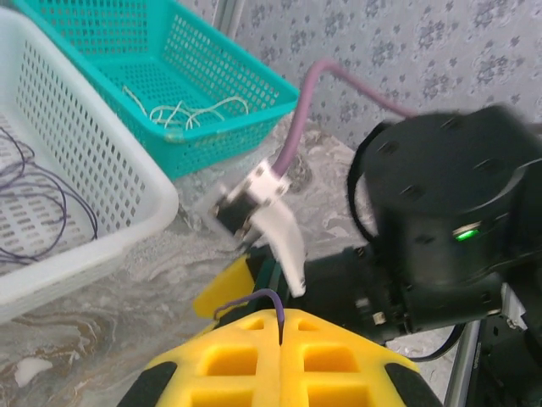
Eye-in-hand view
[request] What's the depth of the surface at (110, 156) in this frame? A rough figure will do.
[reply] Around 30 centimeters.
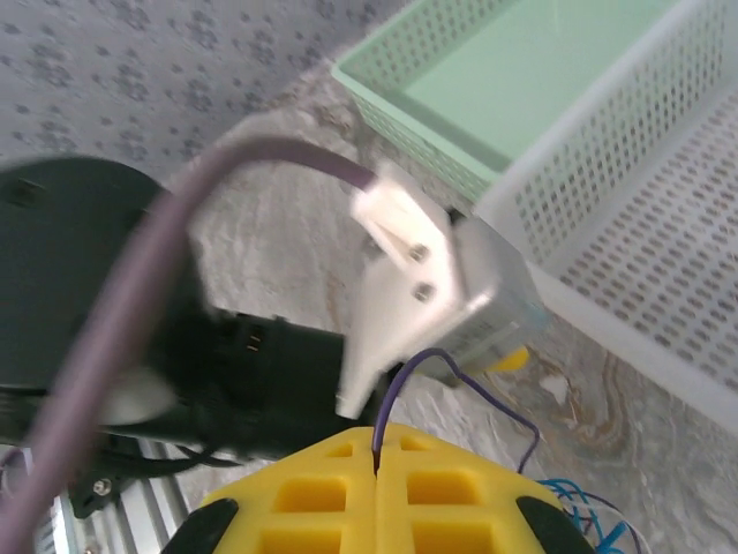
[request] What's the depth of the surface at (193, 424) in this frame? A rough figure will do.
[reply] Around 16 centimeters.
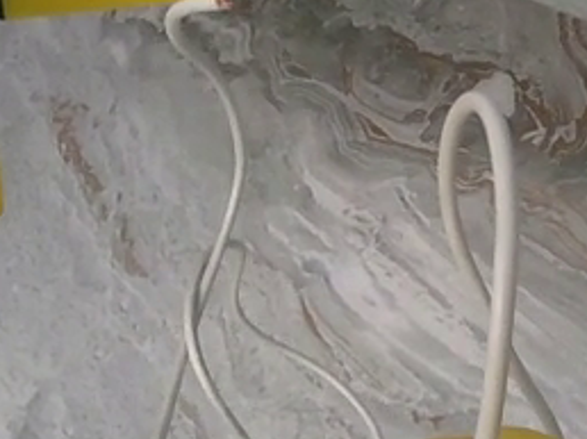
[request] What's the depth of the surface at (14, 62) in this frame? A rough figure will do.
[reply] Around 49 centimeters.
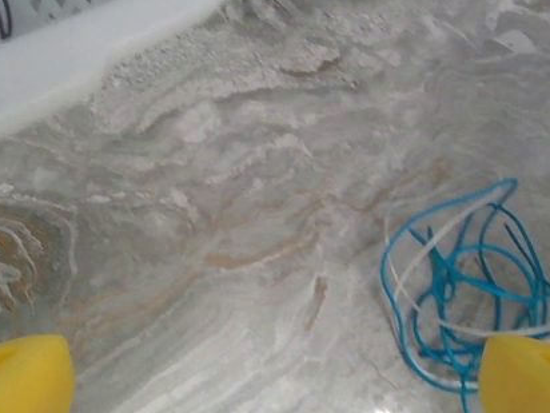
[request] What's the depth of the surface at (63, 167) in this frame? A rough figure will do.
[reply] Around 20 centimeters.
